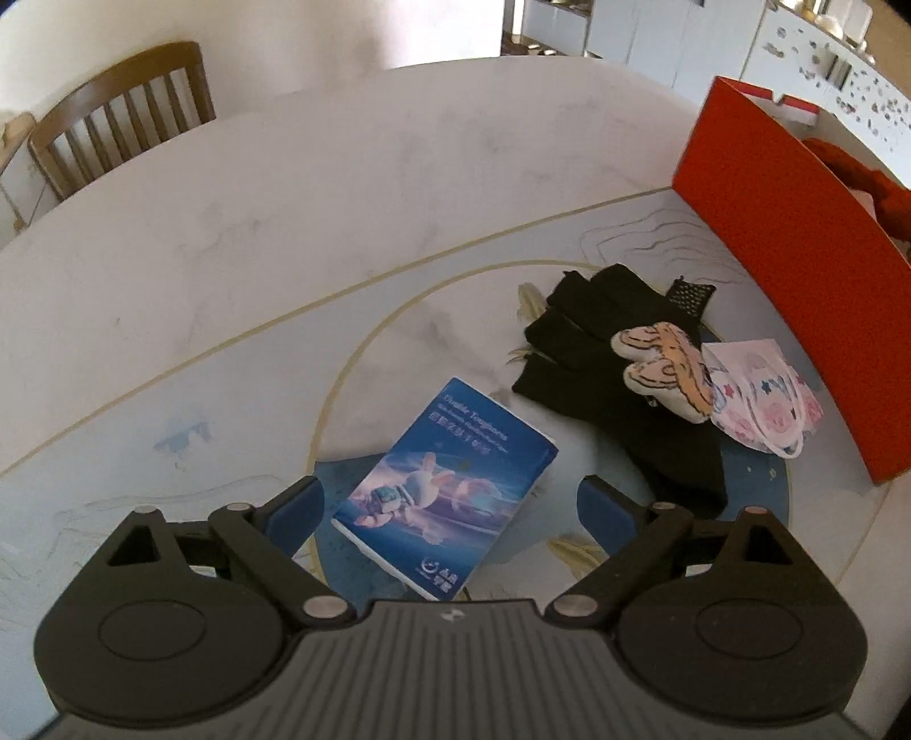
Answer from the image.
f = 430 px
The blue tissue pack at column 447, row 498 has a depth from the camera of fifteen centimetres.
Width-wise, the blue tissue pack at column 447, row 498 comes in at five centimetres.
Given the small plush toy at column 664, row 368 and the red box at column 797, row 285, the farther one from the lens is the red box.
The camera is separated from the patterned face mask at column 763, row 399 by twenty centimetres.
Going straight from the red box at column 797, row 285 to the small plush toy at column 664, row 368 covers sixteen centimetres.
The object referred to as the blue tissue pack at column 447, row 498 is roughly eight centimetres long.
